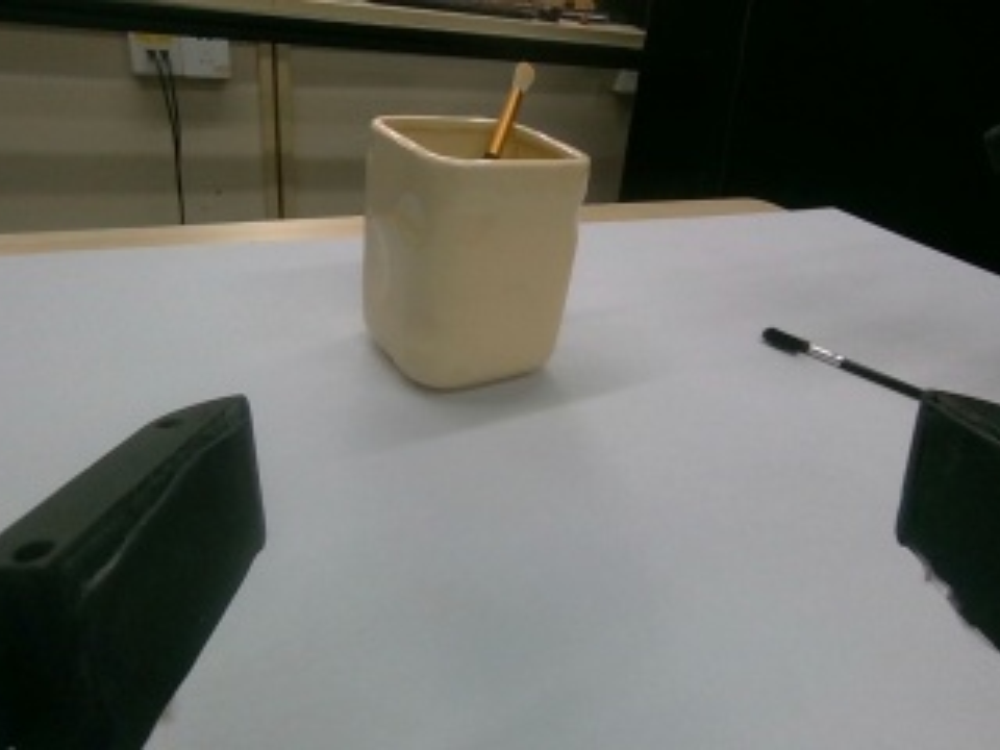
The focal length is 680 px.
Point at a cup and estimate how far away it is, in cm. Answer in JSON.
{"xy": [473, 248], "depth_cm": 27.9}
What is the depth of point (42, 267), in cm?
37.5
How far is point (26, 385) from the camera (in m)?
0.283
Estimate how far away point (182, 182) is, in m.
1.366
